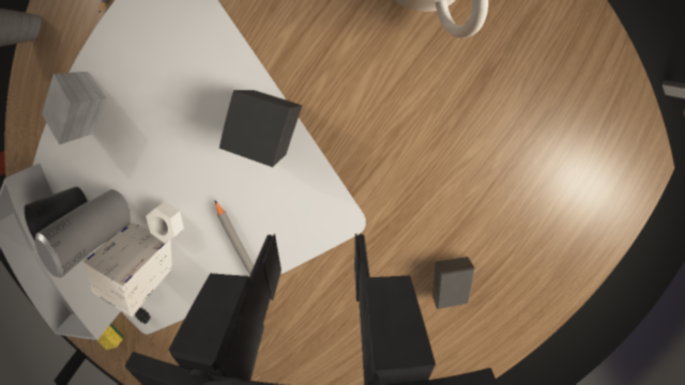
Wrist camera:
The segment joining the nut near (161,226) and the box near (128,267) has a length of 0.07 metres.
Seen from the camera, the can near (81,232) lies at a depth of 0.19 metres.
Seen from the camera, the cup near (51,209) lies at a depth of 0.20 metres.
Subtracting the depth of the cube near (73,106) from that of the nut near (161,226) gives 0.10 metres.
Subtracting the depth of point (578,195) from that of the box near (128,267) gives -0.03 metres.
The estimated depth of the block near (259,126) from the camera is 0.19 metres.
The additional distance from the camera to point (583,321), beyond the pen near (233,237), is 1.15 metres.
